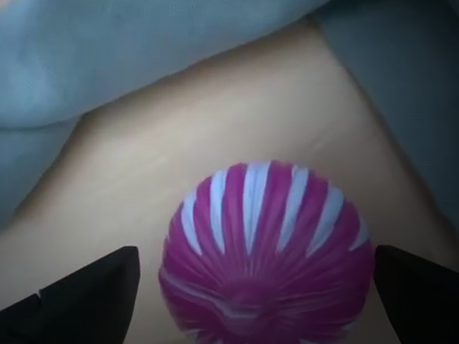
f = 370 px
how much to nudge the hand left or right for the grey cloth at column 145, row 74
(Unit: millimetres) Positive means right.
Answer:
-33
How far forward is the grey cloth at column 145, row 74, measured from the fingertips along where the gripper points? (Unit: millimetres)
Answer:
13
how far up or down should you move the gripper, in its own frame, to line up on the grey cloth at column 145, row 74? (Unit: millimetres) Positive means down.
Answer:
-54
